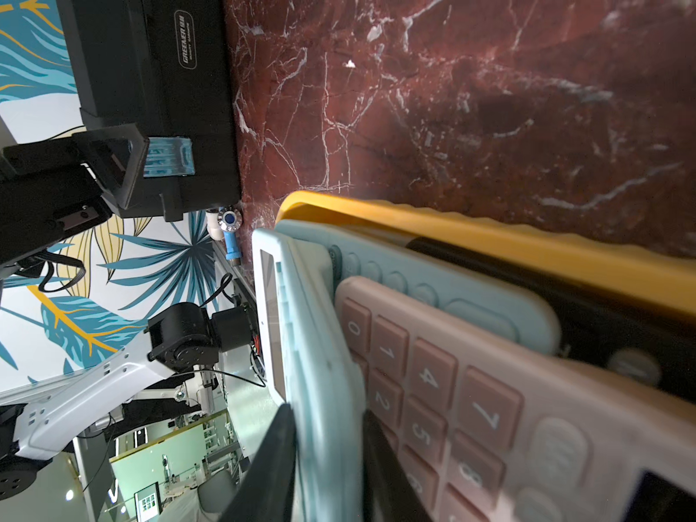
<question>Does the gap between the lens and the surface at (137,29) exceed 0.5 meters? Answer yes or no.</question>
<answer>no</answer>
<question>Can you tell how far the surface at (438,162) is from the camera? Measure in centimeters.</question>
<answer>16 centimeters</answer>
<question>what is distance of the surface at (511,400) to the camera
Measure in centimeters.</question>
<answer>8 centimeters</answer>
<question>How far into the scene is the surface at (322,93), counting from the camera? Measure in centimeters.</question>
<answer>23 centimeters</answer>
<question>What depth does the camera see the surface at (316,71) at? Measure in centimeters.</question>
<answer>23 centimeters</answer>
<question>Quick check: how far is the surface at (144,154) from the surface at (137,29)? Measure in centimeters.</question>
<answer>22 centimeters</answer>
